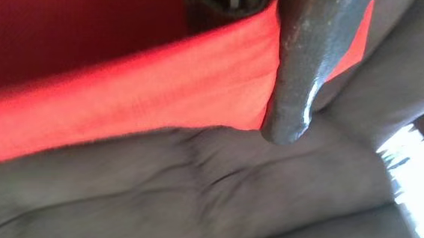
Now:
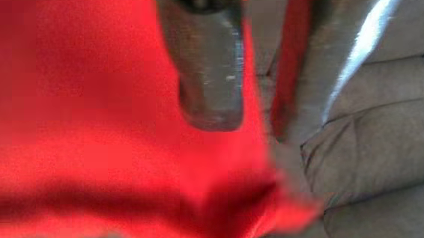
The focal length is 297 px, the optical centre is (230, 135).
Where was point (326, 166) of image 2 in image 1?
[220, 217]
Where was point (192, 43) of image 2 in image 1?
moved
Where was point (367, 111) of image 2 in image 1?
[261, 167]
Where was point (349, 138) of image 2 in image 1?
[244, 190]
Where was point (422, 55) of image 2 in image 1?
[320, 111]
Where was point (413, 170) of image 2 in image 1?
[296, 218]
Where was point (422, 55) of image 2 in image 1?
[319, 111]
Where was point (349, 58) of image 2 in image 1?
on the gripper
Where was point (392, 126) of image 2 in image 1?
[281, 180]
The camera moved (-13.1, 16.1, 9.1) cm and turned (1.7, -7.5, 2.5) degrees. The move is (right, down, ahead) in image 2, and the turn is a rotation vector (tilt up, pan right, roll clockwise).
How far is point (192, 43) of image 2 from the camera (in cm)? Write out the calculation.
Same point in image 1: it moved, so can't triangulate
Depth ≈ 5.6 cm
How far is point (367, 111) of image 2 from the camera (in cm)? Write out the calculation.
Same point in image 1: (261, 167)
Lens distortion: small
With the camera's turn undone = (261, 167) rotated by (-1.7, 7.5, -2.5) degrees = (303, 175)
Disparity in x = 303 − 367 = -64 px
Pixels from centre = 303 − 230 = 73 px
Depth = (focal length × move right − pixels from centre × move ahead) / disparity = (297 × (-13.1) − 73 × 9.1) / (-64) = (-3890.7 − 664.3) / (-64) = -4555 / (-64) = 71.2 cm
